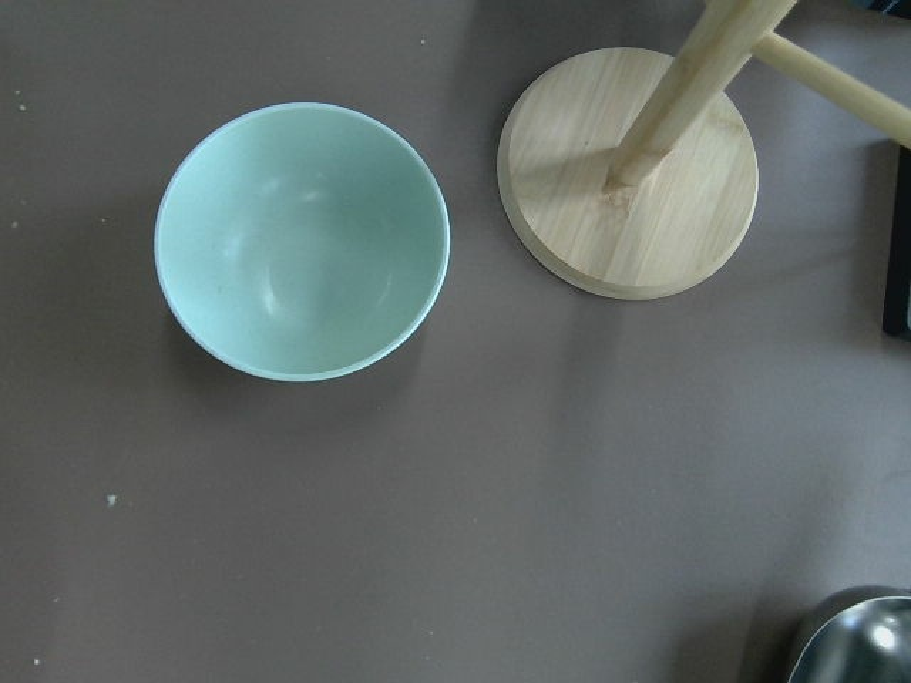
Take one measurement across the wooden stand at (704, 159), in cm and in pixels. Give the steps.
True span ≈ 12.4 cm
Edge pixels: (629, 48), (748, 224)
Apparent span = sqrt((748 - 629)^2 + (224 - 48)^2) = 212 px
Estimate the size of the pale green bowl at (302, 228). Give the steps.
True span ≈ 13.3 cm
Edge pixels: (155, 242), (449, 242)
Apparent span = 449 - 155 = 294 px
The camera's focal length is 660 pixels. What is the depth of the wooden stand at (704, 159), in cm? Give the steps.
Depth = focal length * true span / apparent span = 660 * 12.4 / 212 = 38.6 cm
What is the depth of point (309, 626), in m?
0.326
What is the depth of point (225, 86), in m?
0.376
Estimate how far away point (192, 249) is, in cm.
31.7
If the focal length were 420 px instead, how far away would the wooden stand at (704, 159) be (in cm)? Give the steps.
Depth = focal length * true span / apparent span = 420 * 12.4 / 212 = 24.6 cm
